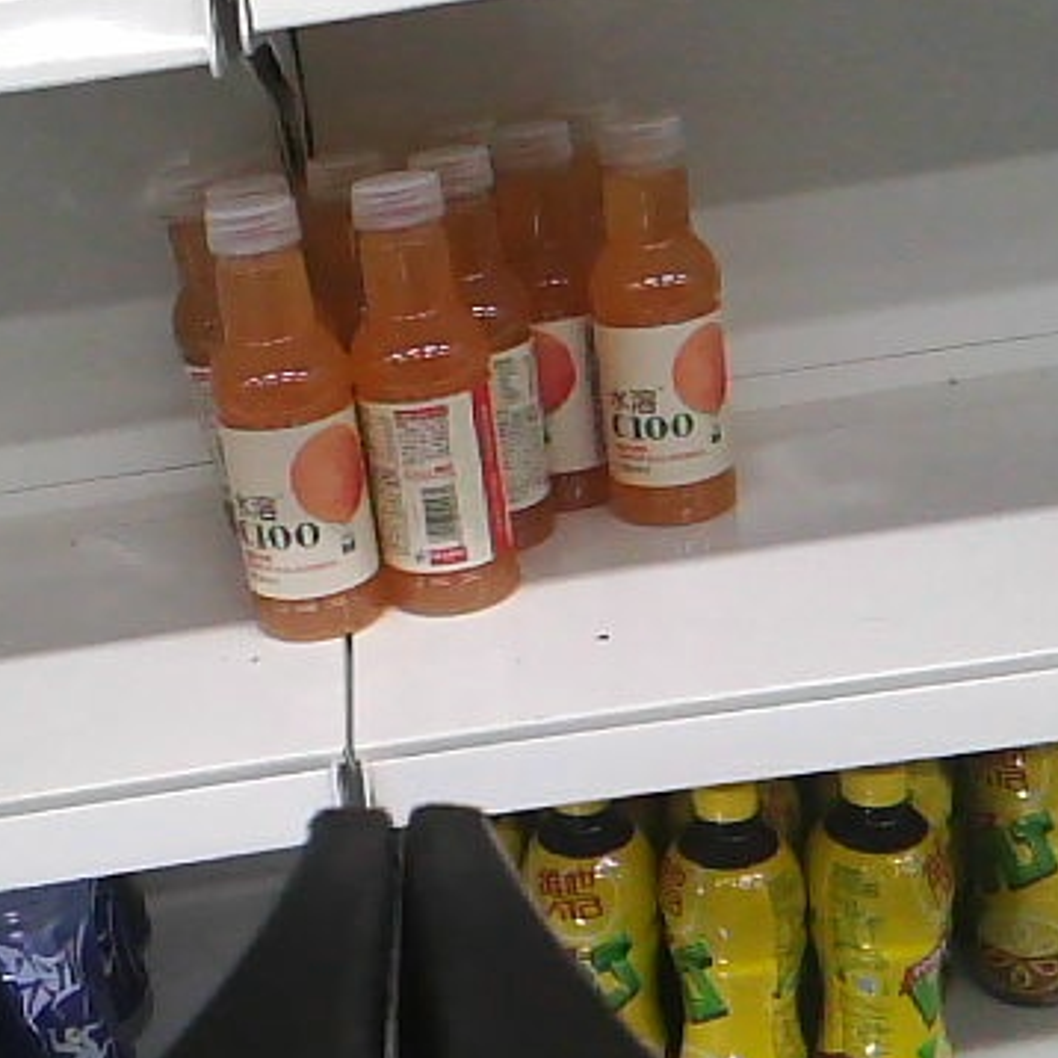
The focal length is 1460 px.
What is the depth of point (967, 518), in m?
0.694
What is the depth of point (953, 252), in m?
0.850
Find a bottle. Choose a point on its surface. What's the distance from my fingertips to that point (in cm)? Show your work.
Where the fingertips would meet: pixel (396, 913), depth ~ 12.0 cm
Bottle: pixel (654, 276), depth ~ 69.5 cm
Ahead = object depth - fingertip depth = 69.5 - 12.0 = 57.5 cm
Right of the fingertips ~ 12.3 cm
Down from the fingertips ~ -16.0 cm
Distance = sqrt(ahead**2 + right**2 + down**2) = sqrt(57.5**2 + 12.3**2 + (-16.0)**2) = 60.9 cm
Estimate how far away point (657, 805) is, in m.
0.722
